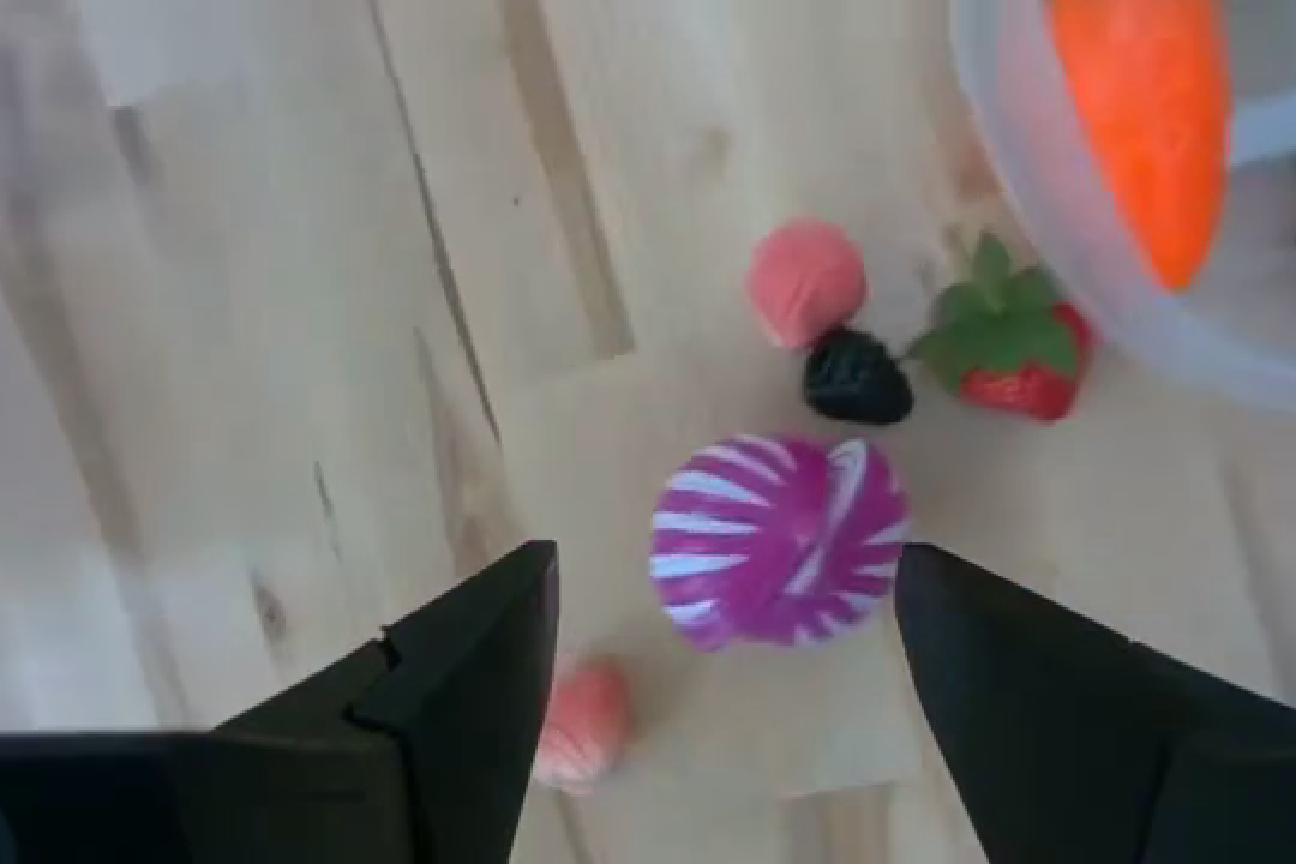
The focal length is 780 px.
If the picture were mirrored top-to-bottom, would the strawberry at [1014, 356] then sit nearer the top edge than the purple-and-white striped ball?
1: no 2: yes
1: no
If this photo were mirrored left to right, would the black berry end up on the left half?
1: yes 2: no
1: yes
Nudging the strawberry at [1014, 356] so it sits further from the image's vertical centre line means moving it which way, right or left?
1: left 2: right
2: right
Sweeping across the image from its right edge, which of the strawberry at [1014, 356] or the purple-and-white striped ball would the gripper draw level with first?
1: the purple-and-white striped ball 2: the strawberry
2: the strawberry
